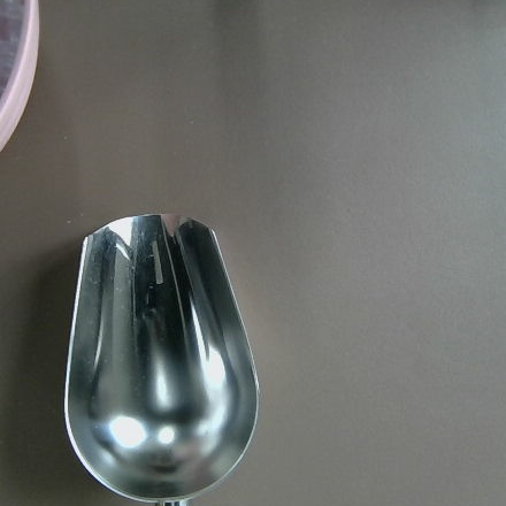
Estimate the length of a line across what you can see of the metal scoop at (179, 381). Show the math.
Real span ~ 9.8 cm
Endpoints: (66, 381), (257, 381)
Span in the image = 257 - 66 = 191 px
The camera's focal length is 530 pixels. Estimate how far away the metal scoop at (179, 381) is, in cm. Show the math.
Depth = focal length * real span / span in the image = 530 * 9.8 / 191 = 27.2 cm
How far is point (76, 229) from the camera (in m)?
0.305
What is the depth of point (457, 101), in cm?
31.3
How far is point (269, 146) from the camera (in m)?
0.309
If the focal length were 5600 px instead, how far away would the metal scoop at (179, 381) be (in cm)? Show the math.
Depth = focal length * real span / span in the image = 5600 * 9.8 / 191 = 287.3 cm
